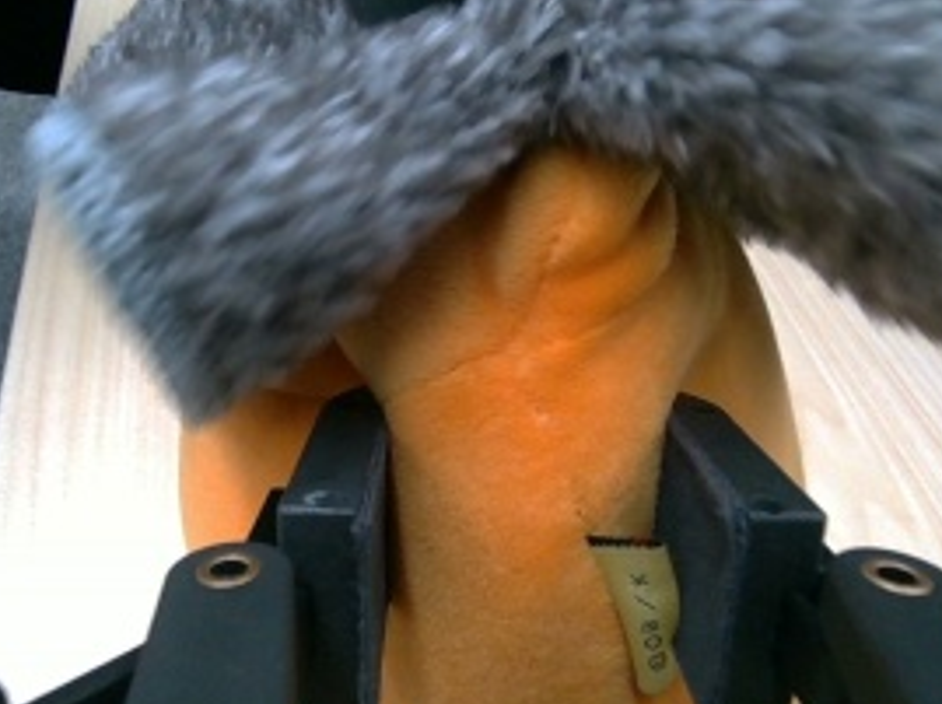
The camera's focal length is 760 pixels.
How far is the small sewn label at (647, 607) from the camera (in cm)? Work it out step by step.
True span: about 1.7 cm
Endpoints: (624, 537), (672, 679)
Span in the image = sqrt((672 - 624)^2 + (679 - 537)^2) = 150 px
Depth = focal length * true span / span in the image = 760 * 1.7 / 150 = 8.6 cm
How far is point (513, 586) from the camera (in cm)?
8.3
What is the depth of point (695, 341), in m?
0.088
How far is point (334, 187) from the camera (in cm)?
8.2
